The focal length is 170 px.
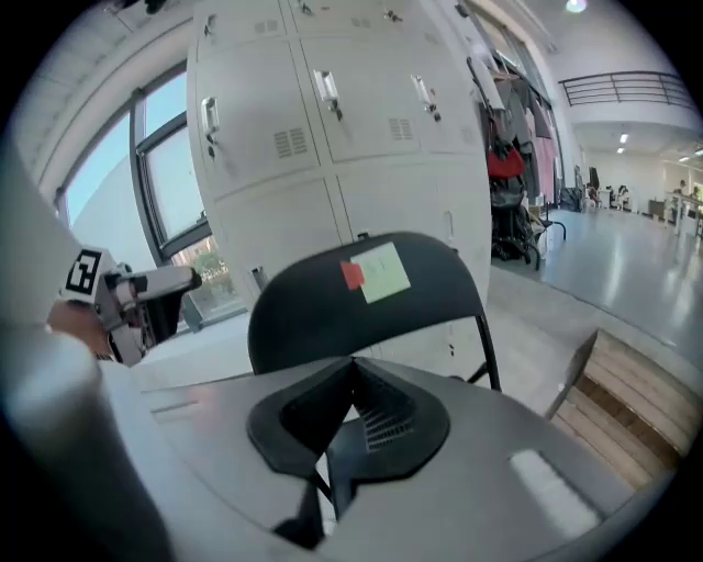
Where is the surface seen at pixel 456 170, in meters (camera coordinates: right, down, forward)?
(0.321, -0.336, 0.426)

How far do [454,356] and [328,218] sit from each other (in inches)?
32.23

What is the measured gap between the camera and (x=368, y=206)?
38.9cm

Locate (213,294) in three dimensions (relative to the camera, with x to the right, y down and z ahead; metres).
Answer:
(-1.087, 0.140, 1.048)

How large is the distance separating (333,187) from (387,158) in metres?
0.160

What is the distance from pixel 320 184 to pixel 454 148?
1.453 feet

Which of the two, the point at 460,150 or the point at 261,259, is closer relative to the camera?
the point at 261,259

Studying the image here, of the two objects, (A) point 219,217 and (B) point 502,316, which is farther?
(B) point 502,316

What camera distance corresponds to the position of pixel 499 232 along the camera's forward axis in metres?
1.003

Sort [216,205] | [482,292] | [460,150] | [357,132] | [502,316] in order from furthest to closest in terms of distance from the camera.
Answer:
[502,316] → [482,292] → [460,150] → [357,132] → [216,205]

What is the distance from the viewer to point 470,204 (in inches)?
18.91

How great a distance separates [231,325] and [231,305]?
18.6cm

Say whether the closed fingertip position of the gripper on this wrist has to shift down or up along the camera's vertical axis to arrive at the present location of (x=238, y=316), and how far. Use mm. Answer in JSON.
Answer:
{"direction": "down", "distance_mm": 249}

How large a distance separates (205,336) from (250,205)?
3.982 feet

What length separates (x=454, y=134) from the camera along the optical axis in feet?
1.265

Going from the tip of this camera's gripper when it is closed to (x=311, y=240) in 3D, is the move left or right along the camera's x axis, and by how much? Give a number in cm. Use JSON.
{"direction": "left", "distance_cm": 9.5}

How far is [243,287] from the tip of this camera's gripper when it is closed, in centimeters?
36.1

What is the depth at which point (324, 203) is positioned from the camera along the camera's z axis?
1.175 feet

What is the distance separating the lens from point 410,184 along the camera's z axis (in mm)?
401

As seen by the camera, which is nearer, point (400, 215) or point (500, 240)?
point (400, 215)

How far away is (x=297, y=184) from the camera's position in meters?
0.328

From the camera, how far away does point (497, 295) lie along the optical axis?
3.378 feet

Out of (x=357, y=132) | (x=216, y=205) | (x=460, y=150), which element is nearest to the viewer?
(x=216, y=205)

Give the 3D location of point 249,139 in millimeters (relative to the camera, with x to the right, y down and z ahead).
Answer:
(-230, -299, 265)

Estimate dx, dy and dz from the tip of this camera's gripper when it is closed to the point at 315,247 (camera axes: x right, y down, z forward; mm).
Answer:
(-86, -121, 275)

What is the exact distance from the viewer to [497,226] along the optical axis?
3.298 ft

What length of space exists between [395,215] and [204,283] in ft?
4.549
